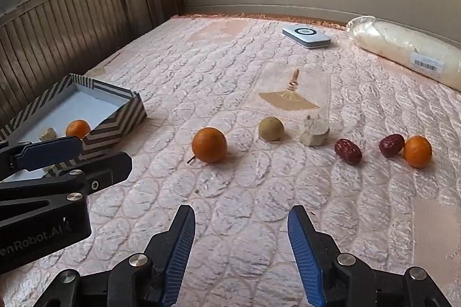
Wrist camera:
Prompt: Which way would a fan aimed from the small orange located at x=417, y=149 at the firm round fruit located at x=209, y=142 push the air, right or left as seen by the camera?
Response: left

Prompt: Does moving the dark red fruit located at x=346, y=148 a short way to the left in the image take it farther from the firm round fruit located at x=209, y=142?
Response: no

Prompt: Should the camera swing left or right to carry the dark red fruit located at x=346, y=148 away from the centre of the view?
Response: left

